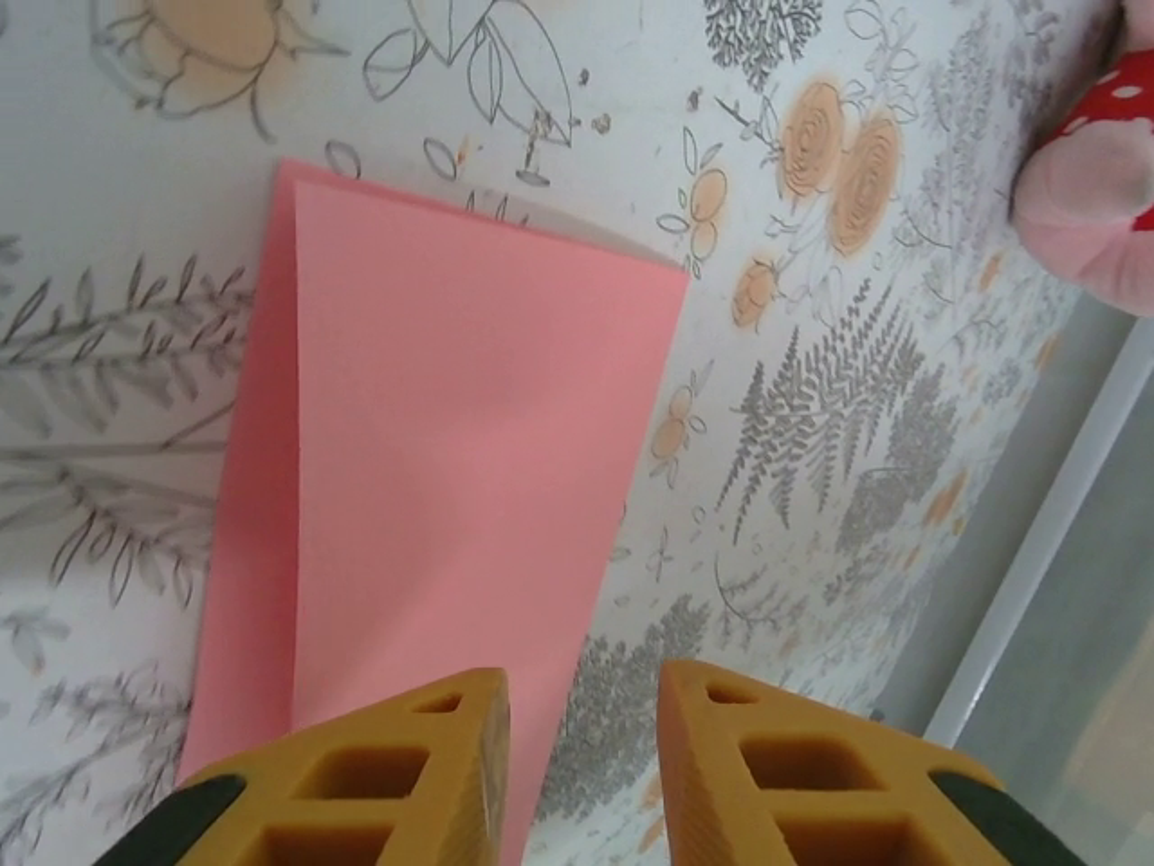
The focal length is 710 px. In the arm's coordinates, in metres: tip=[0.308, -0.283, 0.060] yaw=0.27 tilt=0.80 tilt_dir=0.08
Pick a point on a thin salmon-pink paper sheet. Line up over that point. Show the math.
Thin salmon-pink paper sheet: at (451, 377)
Where the gripper would land: (389, 539)
Gap right in the image ≈ 0.016 m
Gap up in the image ≈ 0.026 m
Image right, in the arm's axes = (cos(yaw), sin(yaw)) = (cos(0.27), sin(0.27)) = (0.964, 0.267)
Image up, in the arm's axes = (-sin(yaw), cos(yaw)) = (-0.267, 0.964)
Move = gap right × image right + gap up × image up = 0.016 × (0.964, 0.267) + 0.026 × (-0.267, 0.964) = (0.008, 0.029) m
Target = tip + move = (0.308, -0.283) + (0.008, 0.029) = (0.316, -0.254) m
Length of the move = √(0.008² + 0.029²) = 0.030 m
Lined up already (within 0.02 m)? 0.030 ≥ 0.02, so no
